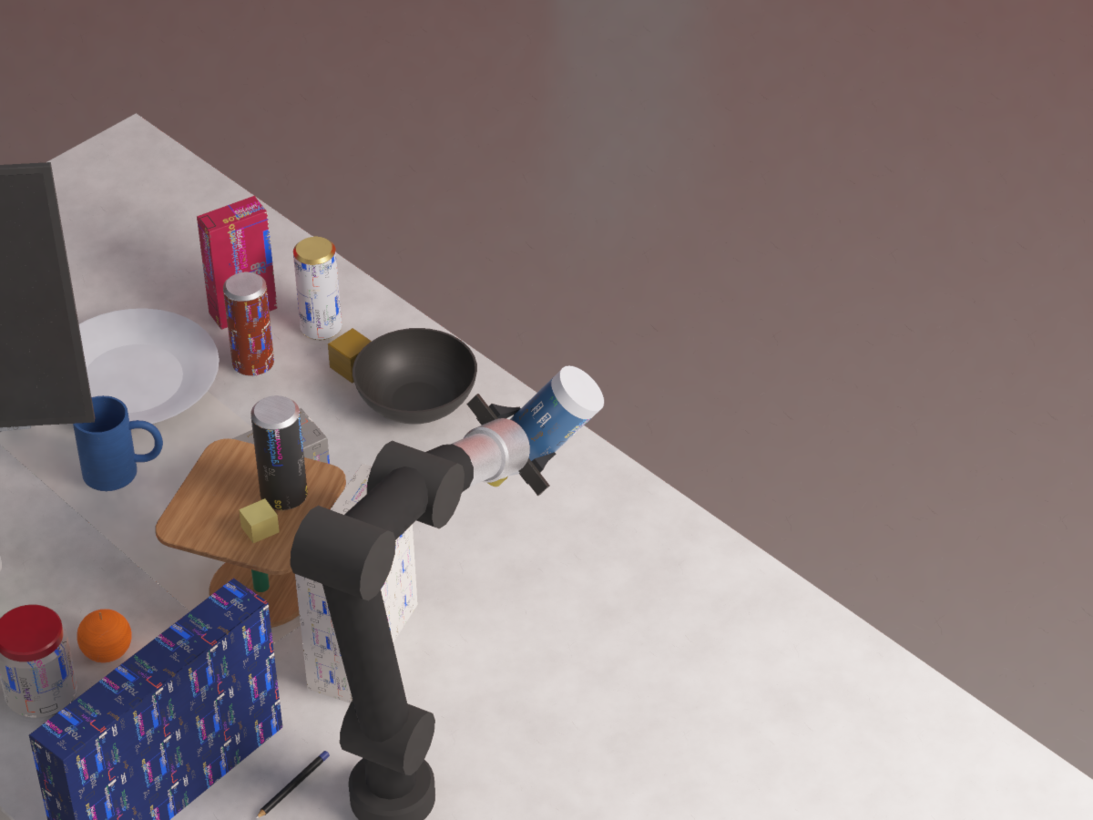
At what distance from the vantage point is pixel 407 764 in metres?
2.81

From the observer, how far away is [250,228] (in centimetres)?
338.5

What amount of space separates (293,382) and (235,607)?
0.60 metres

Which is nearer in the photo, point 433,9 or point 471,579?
point 471,579

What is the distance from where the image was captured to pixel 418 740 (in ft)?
9.24

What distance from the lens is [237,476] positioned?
3.06 metres

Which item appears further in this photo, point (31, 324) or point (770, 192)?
point (770, 192)

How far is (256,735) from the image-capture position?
2954mm

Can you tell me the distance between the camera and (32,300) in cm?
302.0

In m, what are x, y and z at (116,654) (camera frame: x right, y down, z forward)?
(-0.482, 0.274, 3.036)

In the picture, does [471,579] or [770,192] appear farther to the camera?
[770,192]

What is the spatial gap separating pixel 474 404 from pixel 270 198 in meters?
1.92

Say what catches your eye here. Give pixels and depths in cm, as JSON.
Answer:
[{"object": "box", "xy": [235, 251], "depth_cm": 339.6}, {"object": "bottle", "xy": [557, 412], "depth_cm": 291.4}]

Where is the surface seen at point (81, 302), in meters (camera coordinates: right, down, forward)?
(-0.602, -0.139, 3.507)

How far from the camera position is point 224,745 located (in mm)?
2913

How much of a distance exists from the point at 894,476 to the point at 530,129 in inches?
41.78

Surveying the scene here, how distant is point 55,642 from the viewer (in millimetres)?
2943

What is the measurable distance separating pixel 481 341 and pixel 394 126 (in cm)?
60.5
